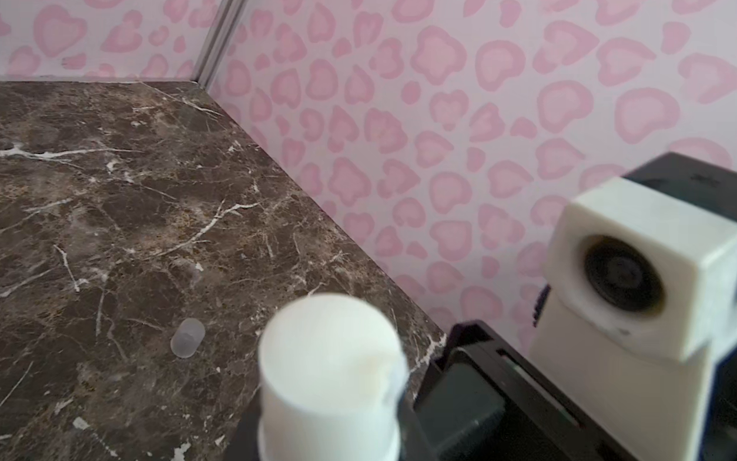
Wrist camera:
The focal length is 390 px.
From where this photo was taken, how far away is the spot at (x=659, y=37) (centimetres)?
Approximately 54.1 centimetres.
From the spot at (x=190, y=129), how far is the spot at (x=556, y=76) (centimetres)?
Approximately 57.6 centimetres.
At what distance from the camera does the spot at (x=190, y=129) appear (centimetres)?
Approximately 62.0 centimetres.
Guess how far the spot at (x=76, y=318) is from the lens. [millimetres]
Approximately 335 millimetres.
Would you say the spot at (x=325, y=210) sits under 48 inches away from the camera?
Yes.
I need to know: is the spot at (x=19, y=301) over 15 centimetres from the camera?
Yes.
